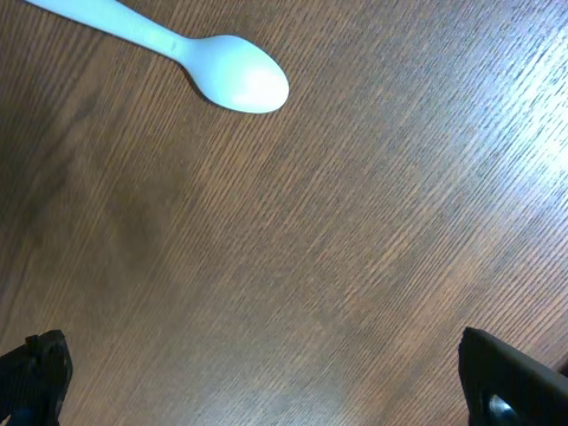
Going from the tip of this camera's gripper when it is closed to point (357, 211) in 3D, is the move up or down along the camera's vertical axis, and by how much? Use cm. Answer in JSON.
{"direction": "up", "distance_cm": 3.5}

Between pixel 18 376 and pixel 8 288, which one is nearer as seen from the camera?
pixel 18 376

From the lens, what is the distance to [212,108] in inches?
7.98

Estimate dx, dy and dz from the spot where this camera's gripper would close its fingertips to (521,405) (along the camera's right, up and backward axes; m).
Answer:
(0.053, -0.002, 0.018)

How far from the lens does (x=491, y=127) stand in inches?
7.89

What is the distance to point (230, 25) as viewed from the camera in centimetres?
19.1

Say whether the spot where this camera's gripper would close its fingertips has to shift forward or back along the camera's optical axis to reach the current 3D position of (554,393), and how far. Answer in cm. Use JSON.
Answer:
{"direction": "back", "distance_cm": 2.5}

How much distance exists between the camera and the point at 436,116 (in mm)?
200

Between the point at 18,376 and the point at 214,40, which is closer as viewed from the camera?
the point at 18,376

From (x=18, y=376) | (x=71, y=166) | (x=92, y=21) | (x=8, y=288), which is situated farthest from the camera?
(x=8, y=288)

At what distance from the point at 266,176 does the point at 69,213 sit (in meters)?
0.123

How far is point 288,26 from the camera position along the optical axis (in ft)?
0.623

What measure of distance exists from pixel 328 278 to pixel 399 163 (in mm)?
76

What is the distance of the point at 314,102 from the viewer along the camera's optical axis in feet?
0.656

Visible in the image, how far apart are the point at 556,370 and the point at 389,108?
0.614ft

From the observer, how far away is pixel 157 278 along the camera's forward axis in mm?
234

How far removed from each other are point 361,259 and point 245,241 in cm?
6.8

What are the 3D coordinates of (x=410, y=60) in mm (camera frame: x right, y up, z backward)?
(62, 75, -193)

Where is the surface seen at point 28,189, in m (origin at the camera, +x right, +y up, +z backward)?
(-0.155, 0.014, -0.221)

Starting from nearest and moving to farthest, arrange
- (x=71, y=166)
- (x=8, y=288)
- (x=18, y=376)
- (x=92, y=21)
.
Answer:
(x=18, y=376) < (x=92, y=21) < (x=71, y=166) < (x=8, y=288)

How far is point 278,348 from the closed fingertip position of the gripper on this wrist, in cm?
15.9

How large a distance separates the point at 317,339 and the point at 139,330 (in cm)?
11.6

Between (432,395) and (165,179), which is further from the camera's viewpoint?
(432,395)

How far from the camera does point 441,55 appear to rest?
19.1cm

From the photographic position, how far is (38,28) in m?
0.194

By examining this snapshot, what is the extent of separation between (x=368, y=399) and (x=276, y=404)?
61 mm

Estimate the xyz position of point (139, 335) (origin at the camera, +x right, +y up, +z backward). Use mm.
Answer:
(-96, -81, -247)
